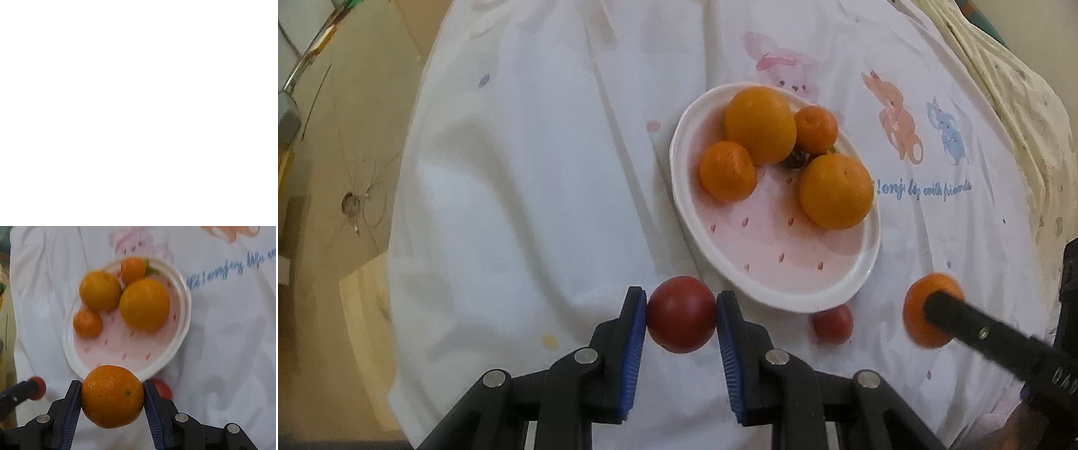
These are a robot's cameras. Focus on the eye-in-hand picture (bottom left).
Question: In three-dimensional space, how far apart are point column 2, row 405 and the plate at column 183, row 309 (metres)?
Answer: 0.215 metres.

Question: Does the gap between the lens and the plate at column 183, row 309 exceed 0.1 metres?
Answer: Yes.

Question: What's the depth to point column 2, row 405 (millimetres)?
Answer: 122 millimetres.

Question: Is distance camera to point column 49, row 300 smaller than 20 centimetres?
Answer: No.

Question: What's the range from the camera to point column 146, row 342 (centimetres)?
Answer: 22.9 centimetres.

